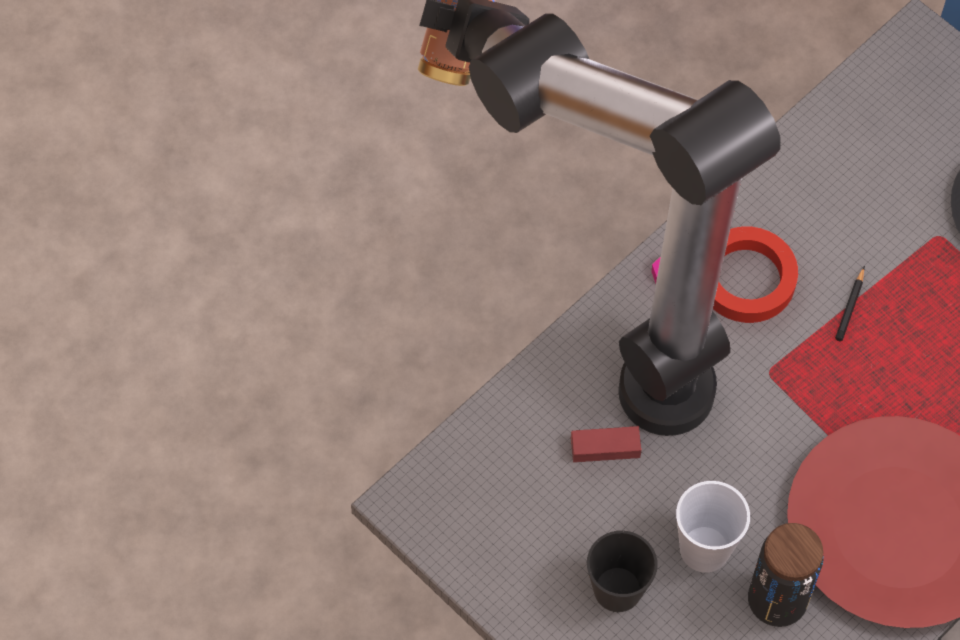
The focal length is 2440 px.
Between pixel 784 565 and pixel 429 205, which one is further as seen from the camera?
pixel 429 205

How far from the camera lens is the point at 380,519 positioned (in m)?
2.63

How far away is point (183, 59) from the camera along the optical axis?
3.91m

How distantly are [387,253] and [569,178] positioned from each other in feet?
1.03

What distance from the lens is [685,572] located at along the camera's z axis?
2.60 m

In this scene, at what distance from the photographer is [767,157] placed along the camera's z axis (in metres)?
2.21

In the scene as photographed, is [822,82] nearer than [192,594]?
Yes

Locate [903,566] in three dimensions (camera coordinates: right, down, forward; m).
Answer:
(0.452, 0.263, 2.603)

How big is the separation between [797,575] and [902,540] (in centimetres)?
21.7

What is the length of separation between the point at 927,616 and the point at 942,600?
0.03 meters

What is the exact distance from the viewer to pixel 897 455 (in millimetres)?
2658

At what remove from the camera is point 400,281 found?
3.73 m

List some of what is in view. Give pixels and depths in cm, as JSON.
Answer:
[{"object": "jar", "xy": [785, 574], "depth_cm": 244.9}, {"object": "plate", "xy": [886, 519], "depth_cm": 262.8}]

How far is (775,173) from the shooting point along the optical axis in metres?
2.83

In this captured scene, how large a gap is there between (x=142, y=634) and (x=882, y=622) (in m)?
1.29

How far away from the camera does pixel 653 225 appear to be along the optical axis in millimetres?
3775

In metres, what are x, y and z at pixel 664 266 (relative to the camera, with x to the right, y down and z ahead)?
(0.182, -0.053, 2.404)

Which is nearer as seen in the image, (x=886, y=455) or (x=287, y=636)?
(x=886, y=455)
